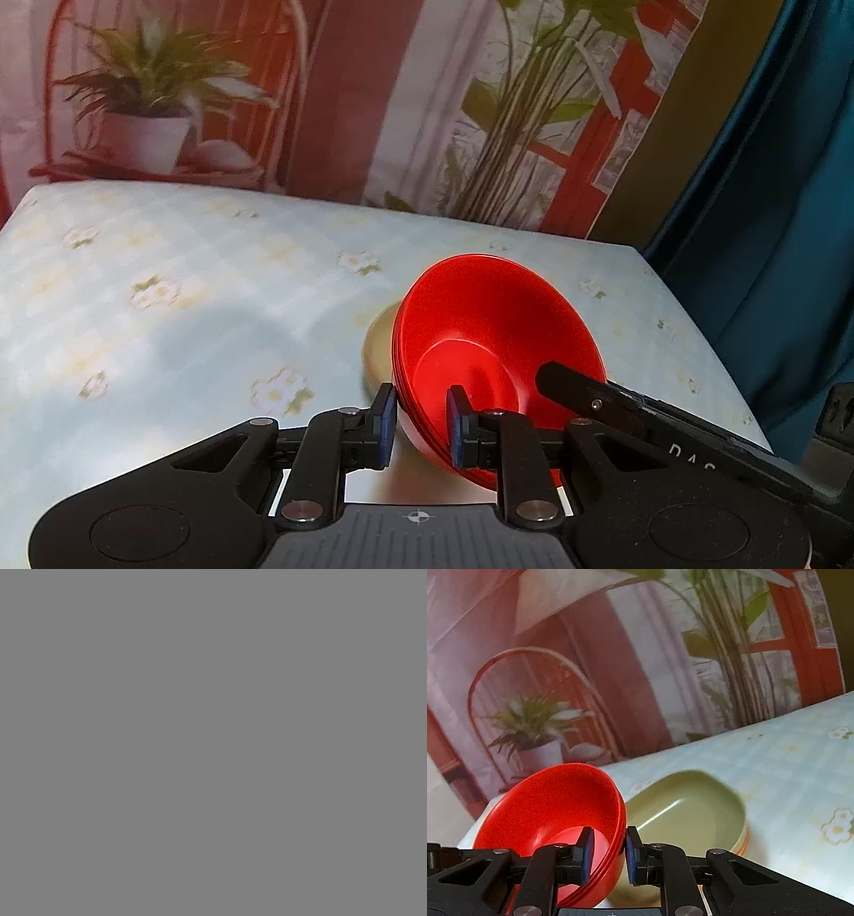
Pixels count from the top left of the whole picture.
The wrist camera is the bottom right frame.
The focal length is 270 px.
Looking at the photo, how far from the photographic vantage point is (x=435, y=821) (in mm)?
901

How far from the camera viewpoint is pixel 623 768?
1.696 ft

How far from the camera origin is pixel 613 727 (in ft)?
2.011

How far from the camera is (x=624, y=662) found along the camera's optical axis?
0.535m

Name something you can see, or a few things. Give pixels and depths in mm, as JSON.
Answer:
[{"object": "green plate", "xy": [695, 816], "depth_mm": 299}]

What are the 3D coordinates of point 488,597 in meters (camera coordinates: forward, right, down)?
(0.503, -0.340, -0.352)

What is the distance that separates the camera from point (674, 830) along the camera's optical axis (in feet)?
0.965

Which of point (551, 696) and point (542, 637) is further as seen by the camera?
point (551, 696)

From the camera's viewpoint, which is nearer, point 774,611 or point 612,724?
point 774,611

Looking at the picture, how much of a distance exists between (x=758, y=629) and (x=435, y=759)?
1.101 m

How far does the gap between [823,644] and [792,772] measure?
298mm

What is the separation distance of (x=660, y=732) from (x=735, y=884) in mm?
532

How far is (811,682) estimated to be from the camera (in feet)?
1.485

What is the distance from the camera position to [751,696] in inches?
19.82

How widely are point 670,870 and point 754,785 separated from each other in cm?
27.3

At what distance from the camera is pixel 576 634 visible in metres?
0.522

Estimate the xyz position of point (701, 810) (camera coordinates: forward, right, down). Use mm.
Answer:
(300, 70, 76)

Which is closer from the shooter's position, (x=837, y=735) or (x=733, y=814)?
(x=733, y=814)
